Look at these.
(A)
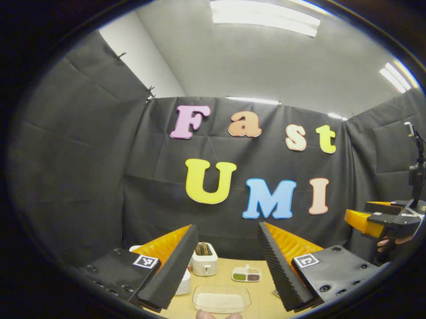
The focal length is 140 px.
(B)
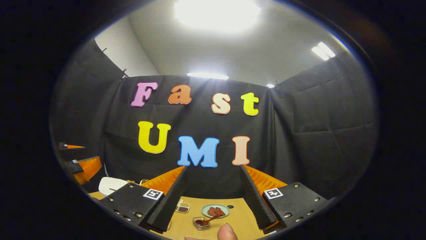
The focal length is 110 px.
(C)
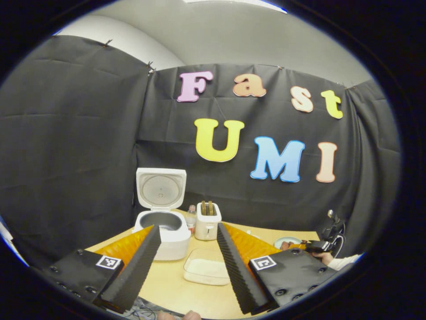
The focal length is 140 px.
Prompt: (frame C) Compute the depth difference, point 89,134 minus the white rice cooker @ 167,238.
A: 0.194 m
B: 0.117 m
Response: A

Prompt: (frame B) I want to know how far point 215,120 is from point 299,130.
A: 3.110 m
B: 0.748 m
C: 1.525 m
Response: B

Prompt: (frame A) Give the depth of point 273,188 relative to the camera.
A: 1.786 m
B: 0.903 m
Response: B

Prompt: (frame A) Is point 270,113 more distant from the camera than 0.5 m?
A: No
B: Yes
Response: B

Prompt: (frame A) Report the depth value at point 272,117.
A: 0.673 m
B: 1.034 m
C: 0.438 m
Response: B

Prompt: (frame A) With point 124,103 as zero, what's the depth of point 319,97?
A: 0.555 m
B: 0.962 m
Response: B

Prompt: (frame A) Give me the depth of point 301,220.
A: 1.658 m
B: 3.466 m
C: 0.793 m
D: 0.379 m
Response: C

